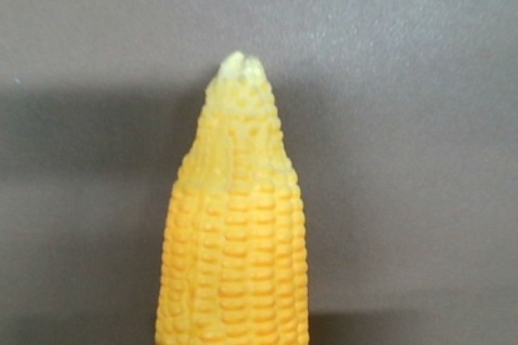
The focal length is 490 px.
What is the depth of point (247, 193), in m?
0.129
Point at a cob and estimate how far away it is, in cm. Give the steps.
Position in the image: (230, 306)
Opposite edges: (162, 267), (307, 268)
Size in the image = √((307 − 162)² + (268 − 267)²) = 145 px
Physical size ≈ 4.1 cm
Distance from the camera = focal length × physical size ÷ size in the image = 490 × 4.1 ÷ 145 = 13.9 cm
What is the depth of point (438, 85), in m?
0.153
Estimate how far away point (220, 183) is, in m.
0.130
